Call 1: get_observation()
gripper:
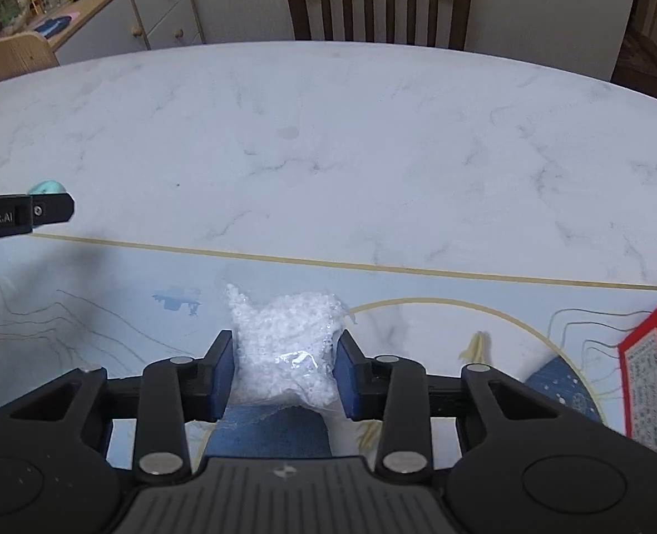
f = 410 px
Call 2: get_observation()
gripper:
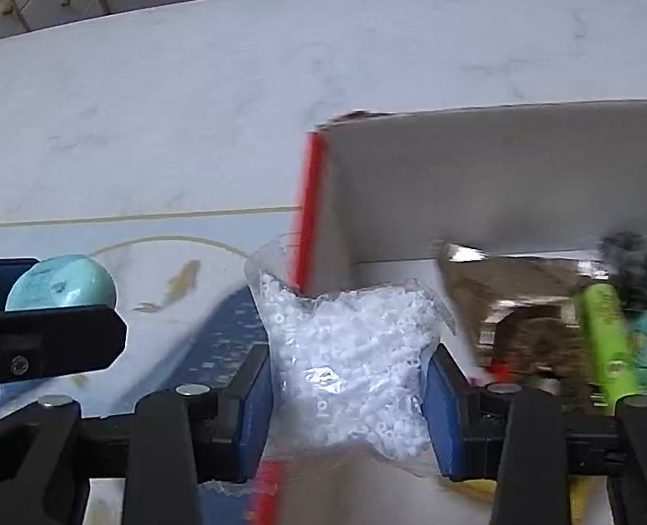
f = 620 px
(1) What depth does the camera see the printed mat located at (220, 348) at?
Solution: Around 36.5 cm.
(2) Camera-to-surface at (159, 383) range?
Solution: Around 35.9 cm.
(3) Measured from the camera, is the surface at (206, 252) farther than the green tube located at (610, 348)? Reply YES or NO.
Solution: YES.
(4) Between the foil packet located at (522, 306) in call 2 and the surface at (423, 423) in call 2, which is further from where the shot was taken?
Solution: The foil packet located at (522, 306) in call 2.
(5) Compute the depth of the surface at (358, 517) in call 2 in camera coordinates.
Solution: Around 28.9 cm.
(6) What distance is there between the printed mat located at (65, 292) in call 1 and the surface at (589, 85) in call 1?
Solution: Around 57.2 cm.
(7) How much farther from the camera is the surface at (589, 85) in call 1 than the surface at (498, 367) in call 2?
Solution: 9.9 cm.
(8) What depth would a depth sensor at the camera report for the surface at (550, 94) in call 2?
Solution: Around 43.6 cm.
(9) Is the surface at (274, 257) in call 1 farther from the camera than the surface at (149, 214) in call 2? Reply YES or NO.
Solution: NO.
